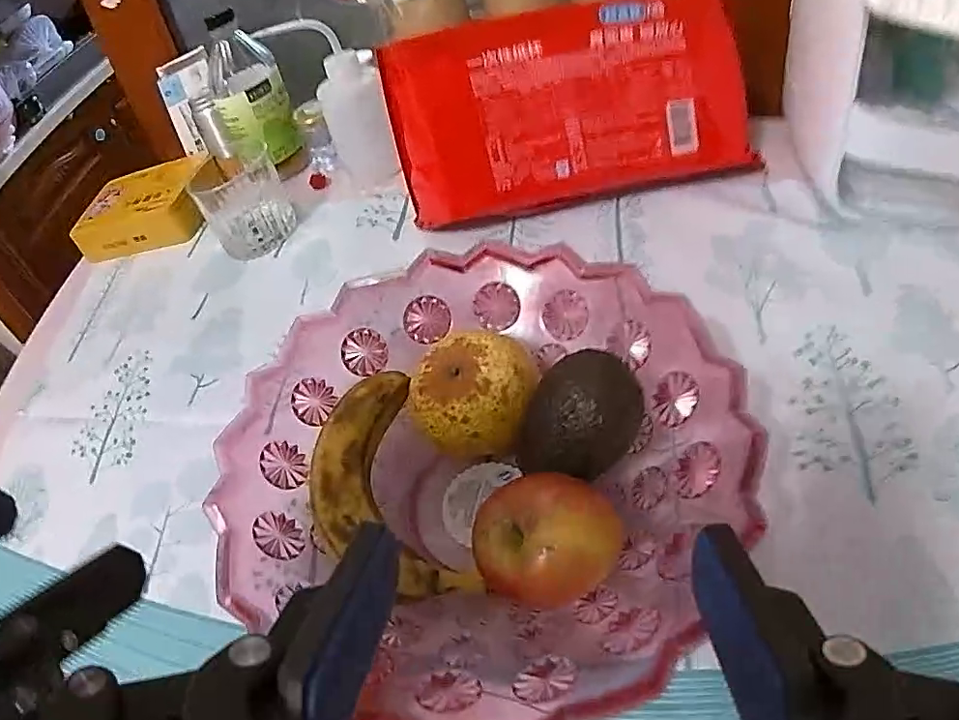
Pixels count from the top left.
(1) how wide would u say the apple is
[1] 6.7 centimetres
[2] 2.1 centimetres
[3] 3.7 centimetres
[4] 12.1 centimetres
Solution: 1
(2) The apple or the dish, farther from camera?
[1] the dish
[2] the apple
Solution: 1
